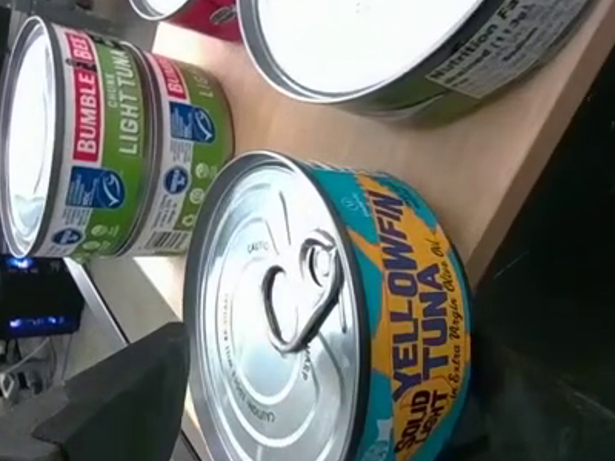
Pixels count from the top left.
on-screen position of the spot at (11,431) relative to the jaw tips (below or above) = below
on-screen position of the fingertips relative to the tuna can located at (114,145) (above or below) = below
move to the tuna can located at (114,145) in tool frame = 65 mm left, 34 mm up, 66 mm forward
